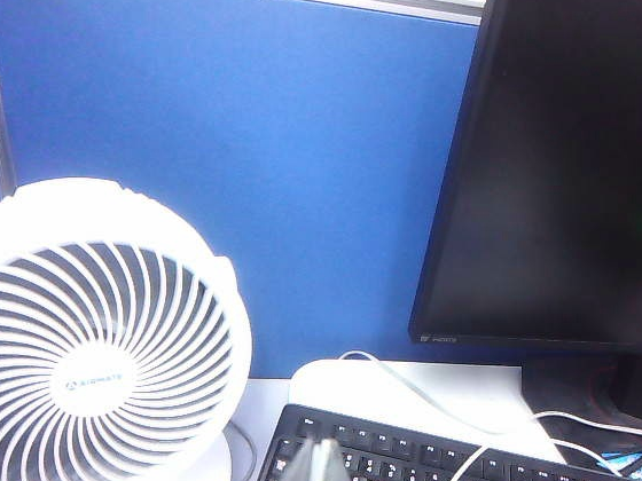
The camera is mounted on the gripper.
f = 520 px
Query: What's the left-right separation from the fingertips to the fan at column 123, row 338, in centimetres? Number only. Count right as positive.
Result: -14.0
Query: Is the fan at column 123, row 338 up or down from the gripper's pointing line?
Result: down
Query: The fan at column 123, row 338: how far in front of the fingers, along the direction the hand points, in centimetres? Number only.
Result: 17.9
